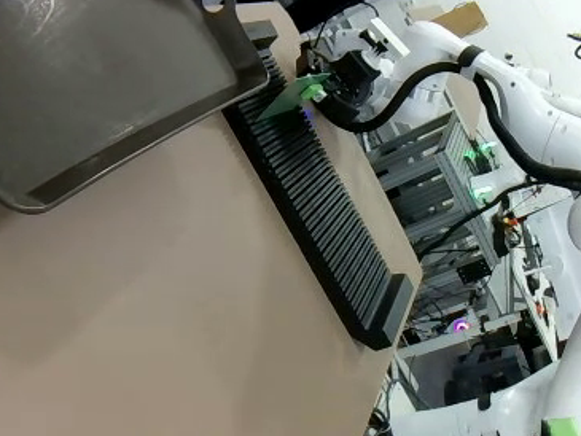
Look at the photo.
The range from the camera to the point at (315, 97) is 0.84 m.
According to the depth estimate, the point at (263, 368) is 0.60 m from the camera.
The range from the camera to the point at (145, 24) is 0.54 m.
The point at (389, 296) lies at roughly 0.87 m from the camera.
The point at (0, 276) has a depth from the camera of 0.38 m.
